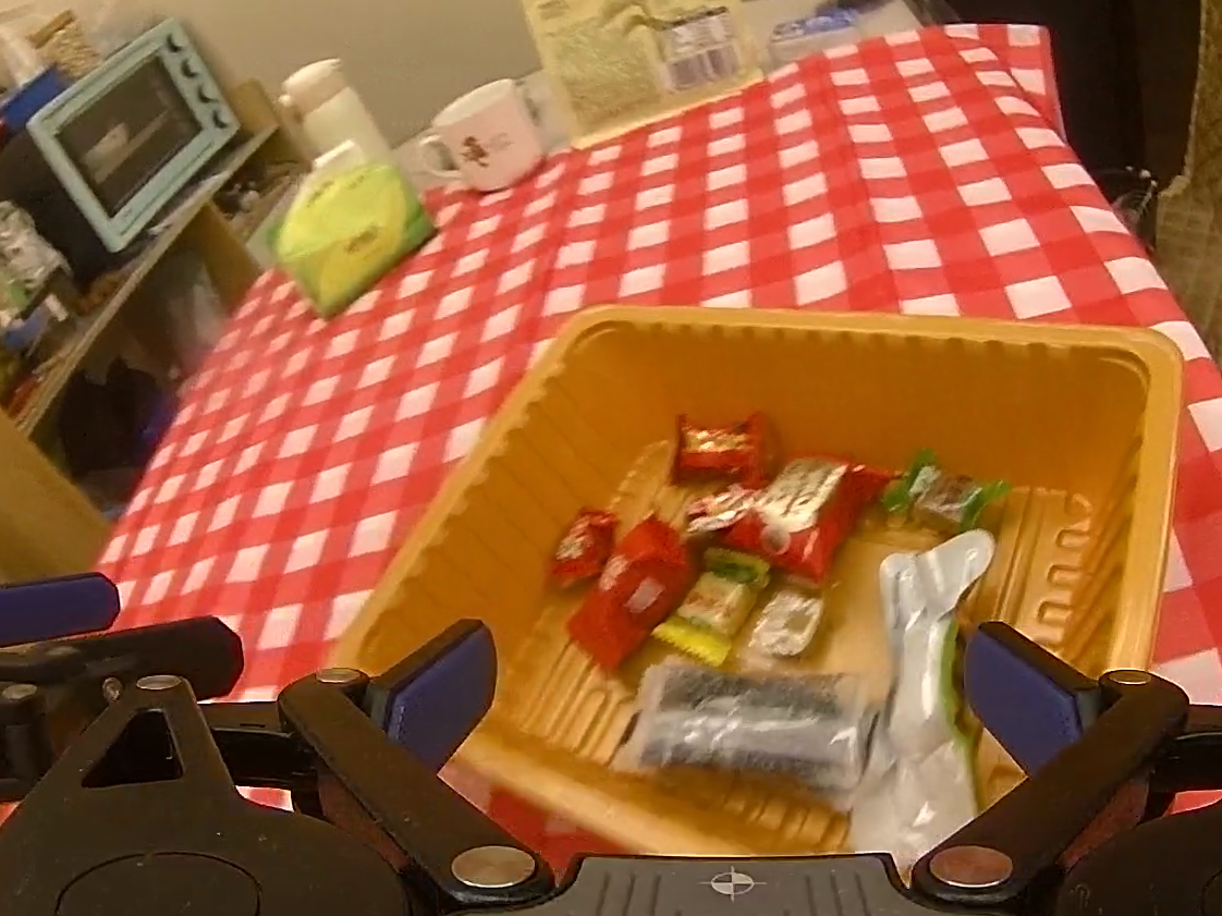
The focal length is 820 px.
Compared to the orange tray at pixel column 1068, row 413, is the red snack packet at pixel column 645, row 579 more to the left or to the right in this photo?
left
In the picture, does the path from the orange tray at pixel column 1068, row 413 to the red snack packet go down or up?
down
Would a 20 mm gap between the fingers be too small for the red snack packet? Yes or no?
yes
